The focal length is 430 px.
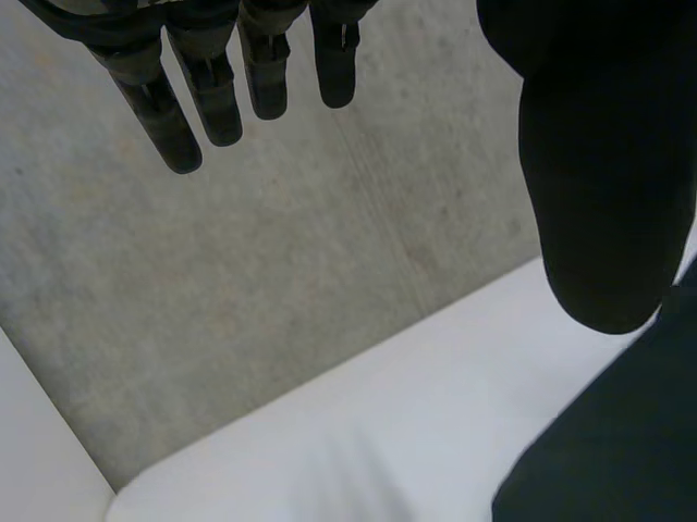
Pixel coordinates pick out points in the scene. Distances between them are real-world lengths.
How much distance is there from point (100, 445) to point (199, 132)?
49.5cm

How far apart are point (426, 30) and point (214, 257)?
0.487m

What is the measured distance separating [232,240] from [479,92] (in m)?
0.470

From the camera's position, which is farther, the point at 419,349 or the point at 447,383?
the point at 419,349

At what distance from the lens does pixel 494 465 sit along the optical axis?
0.378m

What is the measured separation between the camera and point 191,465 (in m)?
0.612

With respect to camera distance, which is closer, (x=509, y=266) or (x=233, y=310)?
(x=233, y=310)

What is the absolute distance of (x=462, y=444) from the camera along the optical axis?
16.53 inches

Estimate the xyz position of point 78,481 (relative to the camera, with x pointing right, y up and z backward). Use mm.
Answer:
(-372, -298, -582)

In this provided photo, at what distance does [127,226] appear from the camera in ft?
2.007

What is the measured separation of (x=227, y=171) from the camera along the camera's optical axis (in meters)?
0.633

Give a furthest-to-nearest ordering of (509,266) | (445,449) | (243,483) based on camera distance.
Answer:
1. (509,266)
2. (243,483)
3. (445,449)

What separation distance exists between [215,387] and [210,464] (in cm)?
11.6

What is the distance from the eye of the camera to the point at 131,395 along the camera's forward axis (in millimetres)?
644

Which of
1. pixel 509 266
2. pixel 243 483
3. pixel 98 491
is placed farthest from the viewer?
pixel 509 266

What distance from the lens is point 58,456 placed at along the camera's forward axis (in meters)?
0.571

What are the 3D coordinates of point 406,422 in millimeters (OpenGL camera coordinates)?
(66, -182, -490)

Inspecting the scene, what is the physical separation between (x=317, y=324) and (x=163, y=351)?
237 mm

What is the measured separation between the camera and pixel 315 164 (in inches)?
26.04

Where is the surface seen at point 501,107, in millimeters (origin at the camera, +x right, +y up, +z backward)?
(257, 267, -718)

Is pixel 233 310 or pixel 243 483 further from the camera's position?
pixel 233 310

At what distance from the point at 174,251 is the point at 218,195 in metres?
0.106

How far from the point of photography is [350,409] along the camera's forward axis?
1.870 ft
